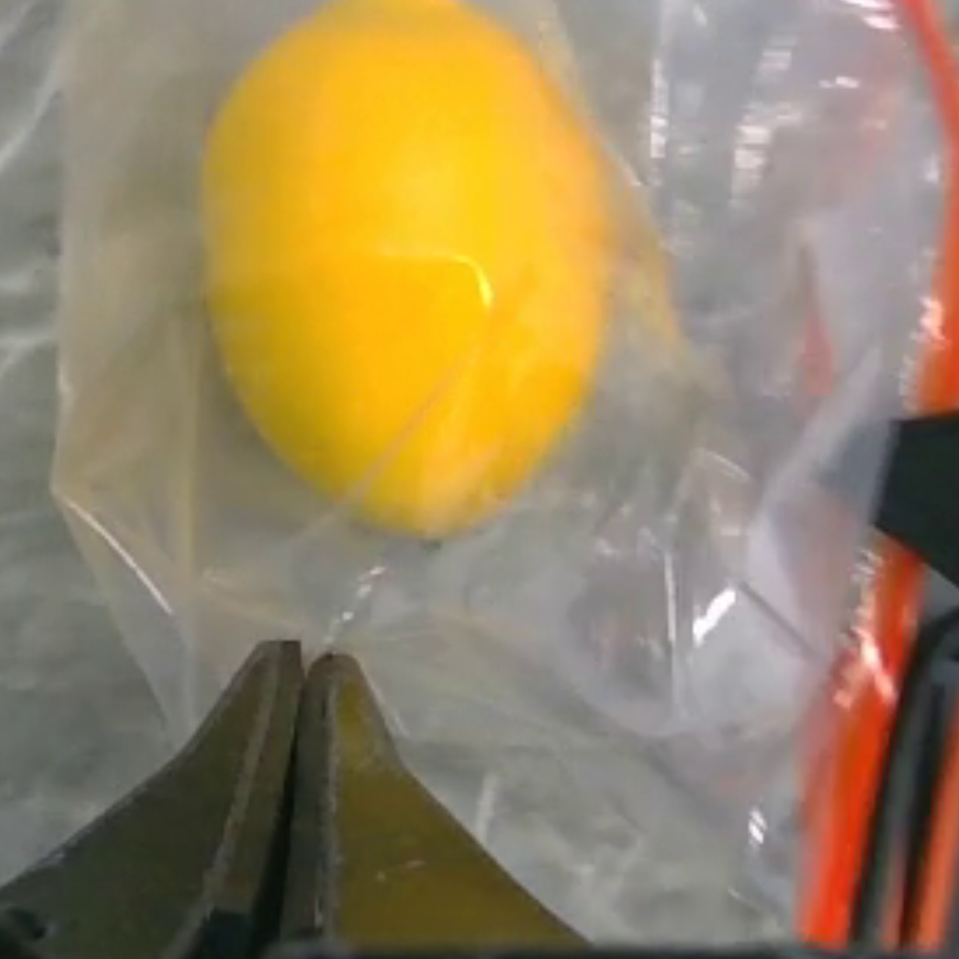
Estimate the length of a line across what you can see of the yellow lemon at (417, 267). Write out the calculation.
Physical size ≈ 8.3 cm
Edges: (234, 84), (568, 418)
Size in the image = √((568 − 234)² + (418 − 84)²) = 472 px
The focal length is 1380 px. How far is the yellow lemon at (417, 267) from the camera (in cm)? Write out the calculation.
Distance = focal length × physical size ÷ size in the image = 1380 × 8.3 ÷ 472 = 24.3 cm
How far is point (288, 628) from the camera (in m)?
0.265
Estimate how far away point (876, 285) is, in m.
0.356
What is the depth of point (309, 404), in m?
0.229
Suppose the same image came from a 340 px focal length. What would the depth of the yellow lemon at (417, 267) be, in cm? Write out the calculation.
Distance = focal length × physical size ÷ size in the image = 340 × 8.3 ÷ 472 = 6.0 cm
